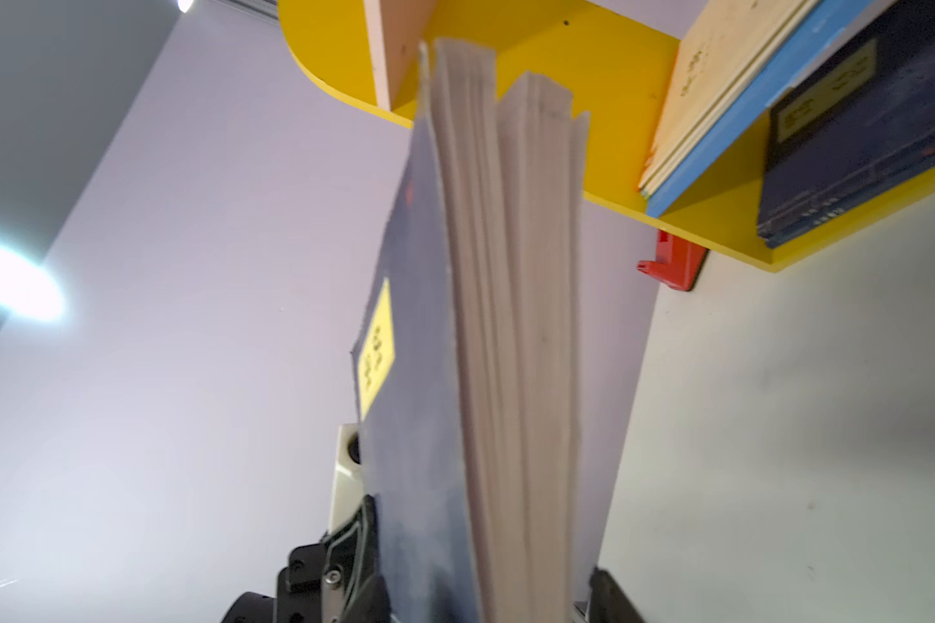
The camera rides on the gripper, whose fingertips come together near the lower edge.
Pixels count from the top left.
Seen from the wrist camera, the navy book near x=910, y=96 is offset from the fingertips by 29.0 cm right.
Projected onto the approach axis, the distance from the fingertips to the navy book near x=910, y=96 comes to 27.7 cm.
